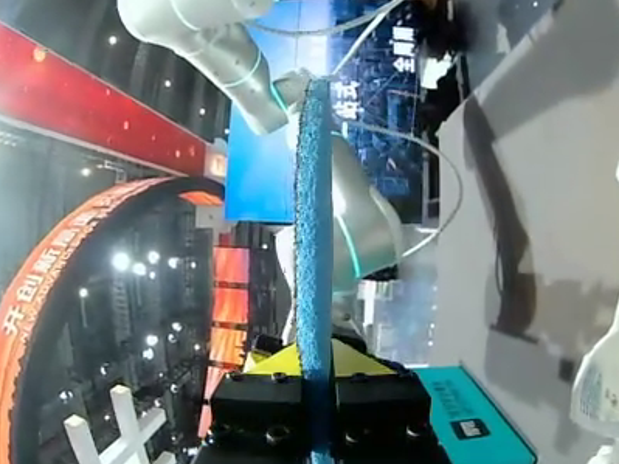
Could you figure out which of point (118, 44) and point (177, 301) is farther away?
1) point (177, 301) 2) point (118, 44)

1

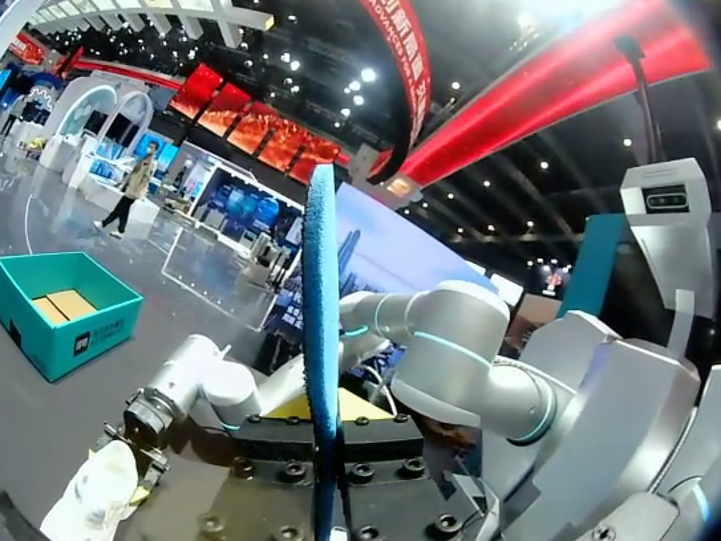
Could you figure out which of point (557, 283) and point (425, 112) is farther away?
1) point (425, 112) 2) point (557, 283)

2

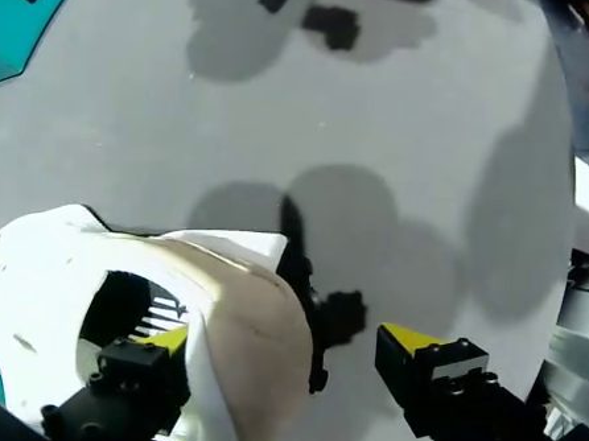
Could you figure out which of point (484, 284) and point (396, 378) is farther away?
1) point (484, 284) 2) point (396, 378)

1

